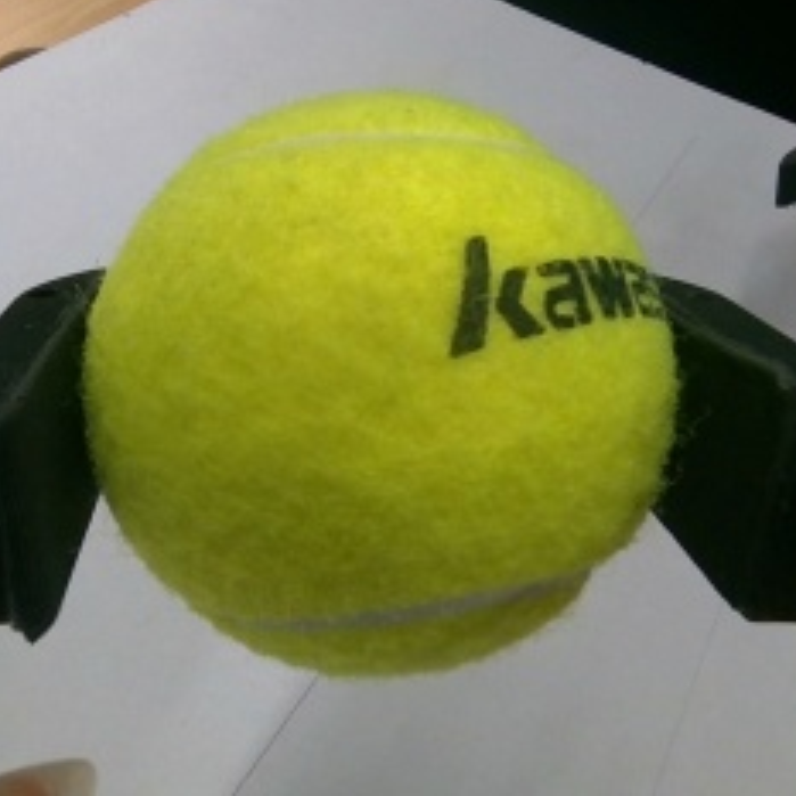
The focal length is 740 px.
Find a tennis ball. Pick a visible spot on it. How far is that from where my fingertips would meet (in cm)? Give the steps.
Where the fingertips would meet: pixel (346, 354), depth ≈ 10.8 cm
Tennis ball: pixel (380, 367), depth ≈ 6.8 cm
Forward = object depth − fingertip depth = 6.8 − 10.8 = -4.0 cm
Right of the fingertips ≈ 0.1 cm
Down from the fingertips ≈ 0.3 cm
Distance = √(forward² + right² + down²) = √((-4.0)² + 0.1² + 0.3²) = 4.0 cm
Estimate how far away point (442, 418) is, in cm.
6.8
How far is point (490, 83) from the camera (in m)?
0.426
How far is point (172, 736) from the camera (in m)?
0.196
